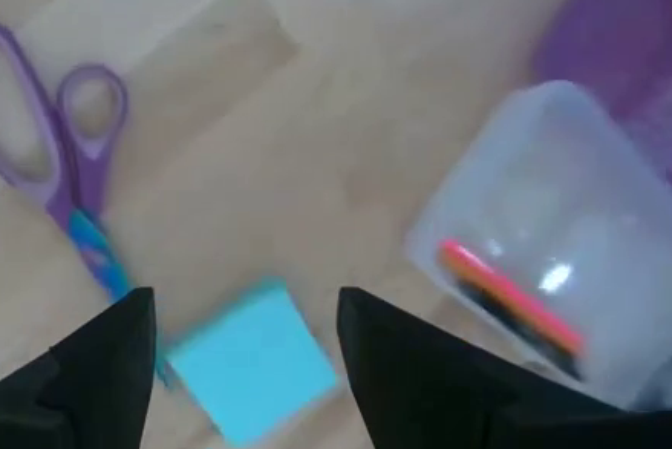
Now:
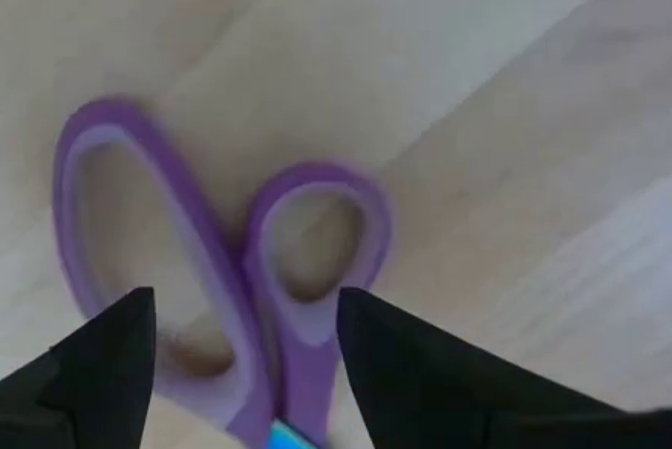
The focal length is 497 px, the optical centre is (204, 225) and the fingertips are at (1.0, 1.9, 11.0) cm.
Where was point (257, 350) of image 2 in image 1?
[63, 161]
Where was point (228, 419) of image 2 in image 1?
[45, 200]
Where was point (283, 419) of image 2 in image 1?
[79, 207]
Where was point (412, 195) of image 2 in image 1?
[142, 88]
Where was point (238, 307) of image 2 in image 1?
[55, 139]
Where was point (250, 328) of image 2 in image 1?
[60, 150]
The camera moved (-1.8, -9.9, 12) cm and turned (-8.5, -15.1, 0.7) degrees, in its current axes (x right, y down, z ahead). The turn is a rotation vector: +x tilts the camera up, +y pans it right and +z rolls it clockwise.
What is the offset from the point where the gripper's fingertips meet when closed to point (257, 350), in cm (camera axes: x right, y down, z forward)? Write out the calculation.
Same point in image 1: (63, 161)
Lens distortion: small
Corrected for the turn = (63, 161) rotated by (8.5, 15.1, -0.7) degrees = (194, 89)
Disparity in y = 89 − 350 = -261 px
Pixels from centre = 89 − 225 = -136 px
Depth = (focal length × move down − pixels from centre × move ahead) / disparity = (497 × (-9.9) − (-136) × 12) / (-261) = (-4920.3 − (-1632)) / (-261) = -3288.3 / (-261) = 12.6 cm
Right of the camera = (x − centre x) × depth / focal length = (257 − 204) × 12.6 / 497 = 1.3 cm
Down from the camera = (y − centre y) × depth / focal length = (350 − 225) × 12.6 / 497 = 3.2 cm
Offset = (right, down, depth) − fingertips = (1.3, 3.2, 12.6) − (1.0, 1.9, 11.0) = (0.3, 1.3, 1.6) cm
Between the fingers? maybe
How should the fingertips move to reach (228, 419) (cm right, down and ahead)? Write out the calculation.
Same point in image 1: (45, 200)
Lens distortion: small
Corrected for the turn = (45, 200) rotated by (8.5, 15.1, -0.7) degrees = (179, 129)
Disparity in y = 129 − 419 = -290 px
Pixels from centre = 129 − 225 = -96 px
Depth = (focal length × move down − pixels from centre × move ahead) / disparity = (497 × (-9.9) − (-96) × 12) / (-290) = (-4920.3 − (-1152)) / (-290) = -3768.3 / (-290) = 13.0 cm
Right of the camera = (x − centre x) × depth / focal length = (228 − 204) × 13.0 / 497 = 0.6 cm
Down from the camera = (y − centre y) × depth / focal length = (419 − 225) × 13.0 / 497 = 5.1 cm
Offset = (right, down, depth) − fingertips = (0.6, 5.1, 13.0) − (1.0, 1.9, 11.0) = (-0.4, 3.2, 2.0) cm
Between the fingers? no
